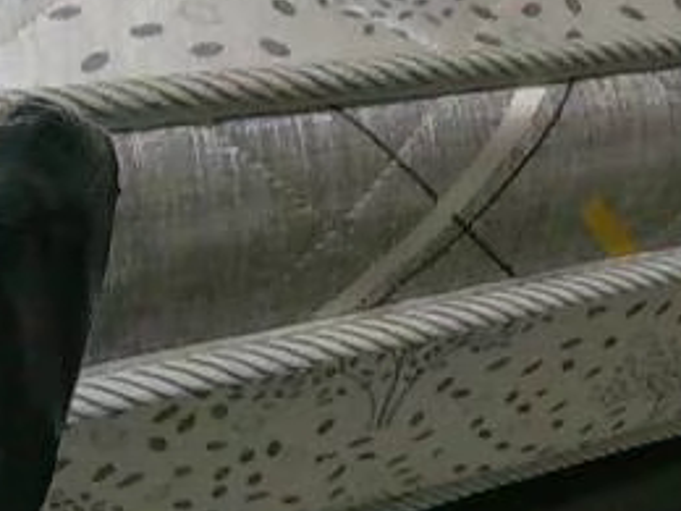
<question>How far apart are the surface at column 147, row 423 and the surface at column 289, row 336 in real space, point to point in m? Digits only.</question>
<answer>0.045</answer>
<question>How far from the camera would you say the surface at column 124, row 475 is in m? Digits only.</question>
<answer>0.321</answer>
<question>is the camera less than 0.7 m away from the surface at column 147, row 423</question>
<answer>Yes</answer>
<question>Estimate how far the surface at column 124, row 475 lies from the surface at column 595, row 265 in the physical scene. In m, please. Digits only.</question>
<answer>0.156</answer>
<question>Does the gap between the lens and the surface at column 399, row 454 exceed 0.2 m?</question>
<answer>Yes</answer>
<question>What is the depth value of the surface at column 595, row 265 in m? Digits only.</question>
<answer>0.338</answer>
